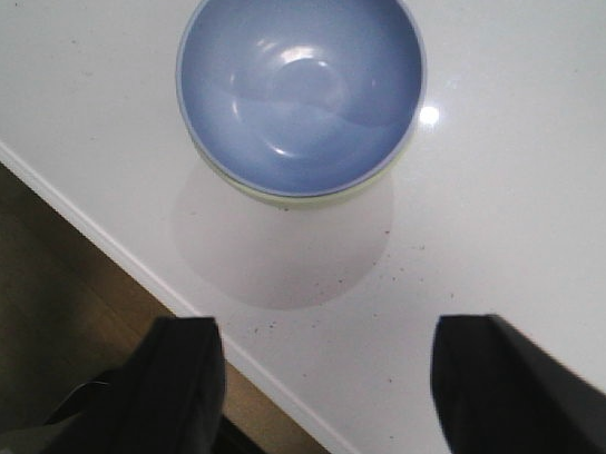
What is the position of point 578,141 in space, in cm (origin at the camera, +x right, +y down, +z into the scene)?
(17.8, -5.5, 35.1)

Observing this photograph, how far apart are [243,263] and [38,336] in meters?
0.890

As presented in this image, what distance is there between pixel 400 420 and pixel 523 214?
14.4 cm

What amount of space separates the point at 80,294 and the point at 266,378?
0.886 metres

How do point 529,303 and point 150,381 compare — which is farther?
point 529,303

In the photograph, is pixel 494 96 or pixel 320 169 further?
pixel 494 96

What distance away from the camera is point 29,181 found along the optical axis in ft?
1.201

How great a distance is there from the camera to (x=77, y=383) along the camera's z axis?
103.3 cm

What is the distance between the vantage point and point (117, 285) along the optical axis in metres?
1.095

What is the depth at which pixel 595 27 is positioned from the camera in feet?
1.253

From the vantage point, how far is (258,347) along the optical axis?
318 millimetres

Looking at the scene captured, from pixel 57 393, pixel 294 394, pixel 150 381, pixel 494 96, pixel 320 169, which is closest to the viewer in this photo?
pixel 150 381

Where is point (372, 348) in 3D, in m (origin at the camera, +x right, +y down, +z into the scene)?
(0.040, 0.069, 0.313)

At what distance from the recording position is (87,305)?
3.562ft

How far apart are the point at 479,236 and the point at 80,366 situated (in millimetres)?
916

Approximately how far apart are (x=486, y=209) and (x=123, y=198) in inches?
9.05

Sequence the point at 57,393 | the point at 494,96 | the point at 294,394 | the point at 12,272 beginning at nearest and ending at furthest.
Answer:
the point at 294,394
the point at 494,96
the point at 57,393
the point at 12,272

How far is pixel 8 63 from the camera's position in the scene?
39.8 cm

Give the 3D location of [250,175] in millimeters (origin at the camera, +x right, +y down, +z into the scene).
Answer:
(-29, -29, 305)

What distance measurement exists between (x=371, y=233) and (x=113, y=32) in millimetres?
242

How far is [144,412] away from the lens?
8.7cm

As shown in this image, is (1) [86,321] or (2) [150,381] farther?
(1) [86,321]

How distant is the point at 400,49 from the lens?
0.309m
